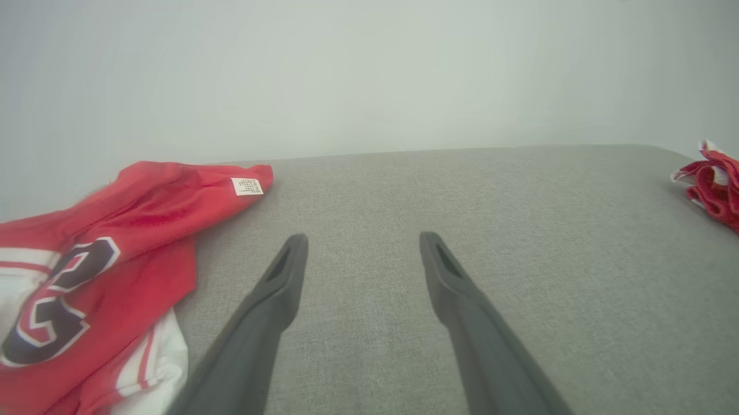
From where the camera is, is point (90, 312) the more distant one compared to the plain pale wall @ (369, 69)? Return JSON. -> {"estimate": false}
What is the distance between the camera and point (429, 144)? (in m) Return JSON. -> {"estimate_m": 0.641}
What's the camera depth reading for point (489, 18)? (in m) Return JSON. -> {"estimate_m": 0.506}
